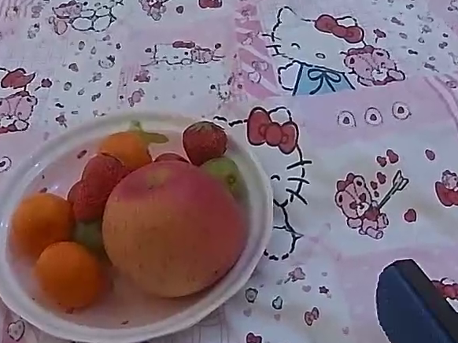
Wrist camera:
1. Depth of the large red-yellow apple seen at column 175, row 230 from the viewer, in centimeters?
25.5 centimeters
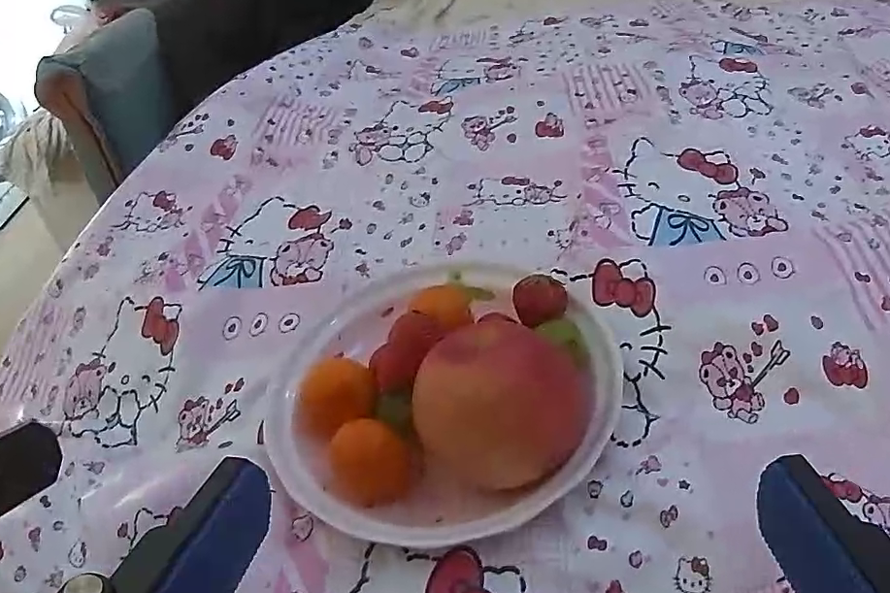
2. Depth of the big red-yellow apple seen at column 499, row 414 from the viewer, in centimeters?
25.5 centimeters
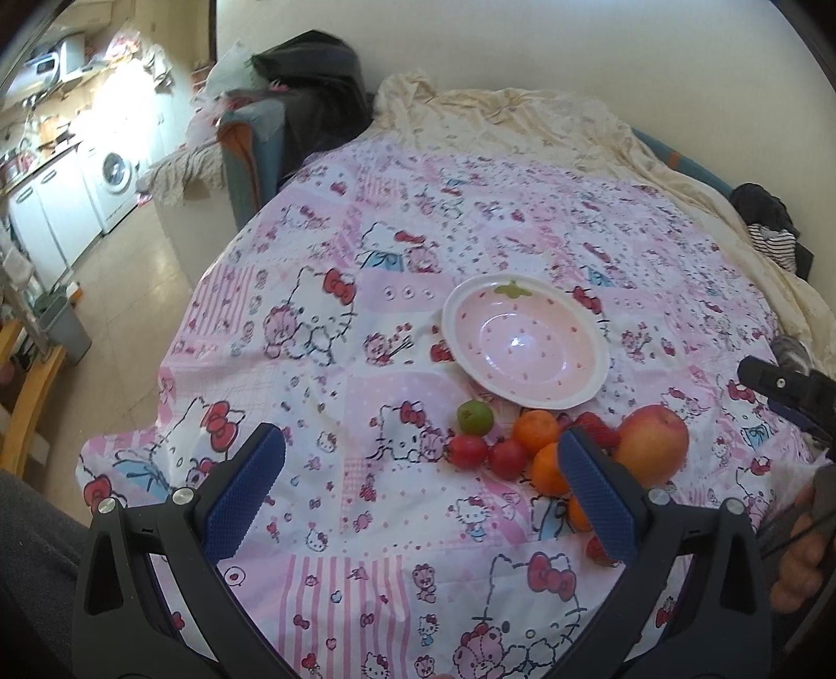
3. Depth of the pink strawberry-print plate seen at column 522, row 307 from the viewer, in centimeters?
40.0 centimeters
